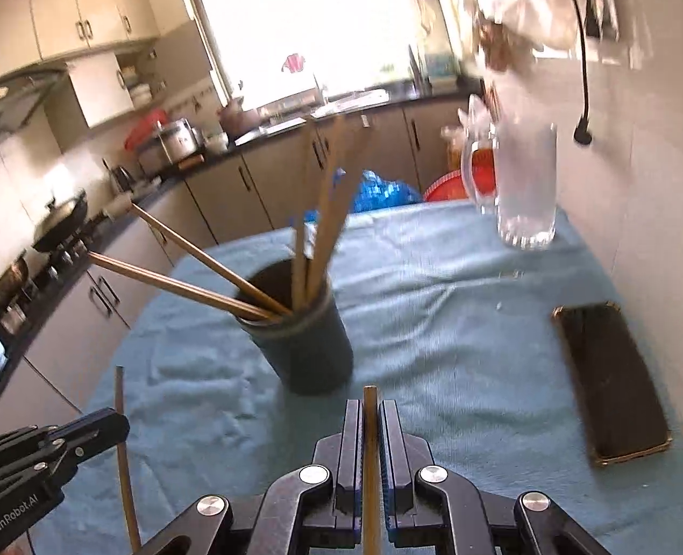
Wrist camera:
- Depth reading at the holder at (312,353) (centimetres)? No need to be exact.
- about 25 cm
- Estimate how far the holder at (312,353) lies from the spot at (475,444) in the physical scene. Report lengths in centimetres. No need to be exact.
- about 15 cm
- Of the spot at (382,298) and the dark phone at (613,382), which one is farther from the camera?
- the spot at (382,298)
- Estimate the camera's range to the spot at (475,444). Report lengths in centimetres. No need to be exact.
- about 21 cm
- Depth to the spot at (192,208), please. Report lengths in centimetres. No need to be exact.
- about 155 cm
